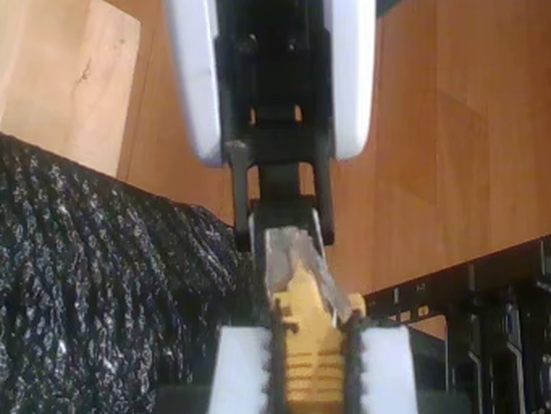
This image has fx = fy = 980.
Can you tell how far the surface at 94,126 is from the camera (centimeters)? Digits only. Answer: 70.4
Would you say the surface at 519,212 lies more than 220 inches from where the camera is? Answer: No.
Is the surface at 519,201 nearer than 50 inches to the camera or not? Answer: No.
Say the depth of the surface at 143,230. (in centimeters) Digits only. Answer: 58.4
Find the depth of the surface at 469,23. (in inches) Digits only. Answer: 101.5
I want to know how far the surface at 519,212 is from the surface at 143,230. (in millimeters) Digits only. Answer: 1988
